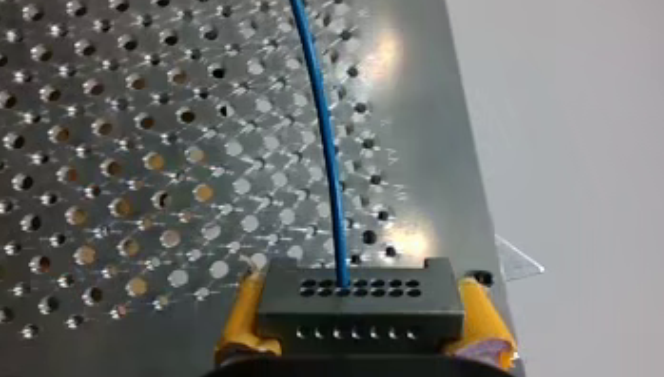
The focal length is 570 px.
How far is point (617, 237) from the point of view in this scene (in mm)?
357

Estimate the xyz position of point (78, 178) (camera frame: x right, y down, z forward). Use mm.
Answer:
(-123, -5, 284)

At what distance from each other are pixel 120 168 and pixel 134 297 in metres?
0.06

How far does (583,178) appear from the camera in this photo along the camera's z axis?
354mm

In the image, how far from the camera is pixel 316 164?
1.000ft

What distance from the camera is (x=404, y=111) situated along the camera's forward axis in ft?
1.04

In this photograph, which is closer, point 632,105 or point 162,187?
point 162,187

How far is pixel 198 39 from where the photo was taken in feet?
0.98

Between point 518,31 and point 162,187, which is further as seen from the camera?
point 518,31

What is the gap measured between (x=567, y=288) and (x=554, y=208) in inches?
2.01

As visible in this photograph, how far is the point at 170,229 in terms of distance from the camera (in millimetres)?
289

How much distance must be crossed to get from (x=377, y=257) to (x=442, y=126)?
82 mm

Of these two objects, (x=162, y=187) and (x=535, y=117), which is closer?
(x=162, y=187)

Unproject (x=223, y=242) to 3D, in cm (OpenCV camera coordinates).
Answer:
(-5.5, 2.8, 29.3)

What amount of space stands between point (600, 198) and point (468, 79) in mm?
113

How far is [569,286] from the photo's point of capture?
0.35m

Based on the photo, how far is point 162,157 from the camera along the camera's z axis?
0.29 metres
